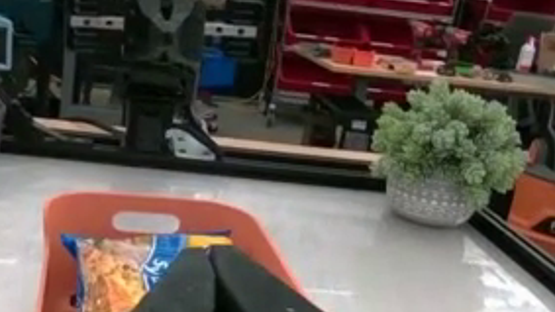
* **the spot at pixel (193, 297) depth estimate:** 8.3 centimeters
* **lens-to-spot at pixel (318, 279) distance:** 54.1 centimeters
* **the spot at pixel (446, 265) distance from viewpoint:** 61.9 centimeters
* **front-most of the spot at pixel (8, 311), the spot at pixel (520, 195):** the spot at pixel (8, 311)
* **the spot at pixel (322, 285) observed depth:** 53.3 centimeters
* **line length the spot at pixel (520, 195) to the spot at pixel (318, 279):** 246.7 centimeters
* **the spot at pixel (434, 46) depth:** 352.4 centimeters
